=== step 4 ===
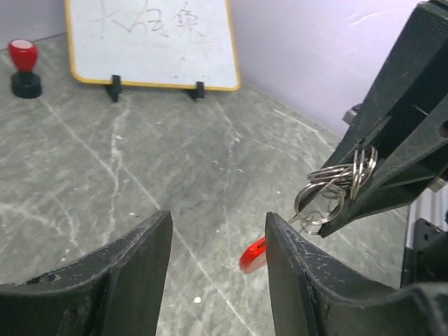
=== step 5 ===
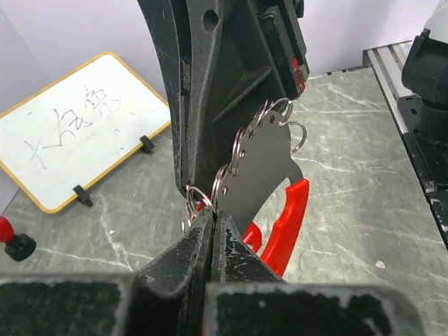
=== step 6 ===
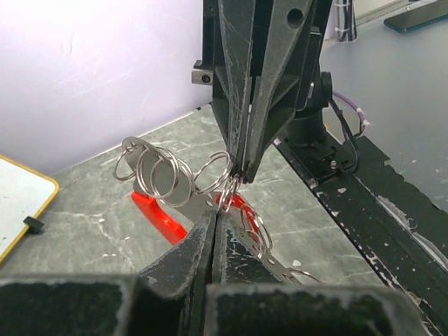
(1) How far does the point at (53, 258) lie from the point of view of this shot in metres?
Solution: Approximately 0.540 m
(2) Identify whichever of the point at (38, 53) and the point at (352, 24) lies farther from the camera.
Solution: The point at (352, 24)
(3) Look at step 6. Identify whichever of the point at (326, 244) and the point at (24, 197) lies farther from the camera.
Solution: The point at (24, 197)
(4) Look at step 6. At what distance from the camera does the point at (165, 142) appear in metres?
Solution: Approximately 0.686 m
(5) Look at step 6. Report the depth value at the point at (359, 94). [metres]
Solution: Approximately 0.619 m
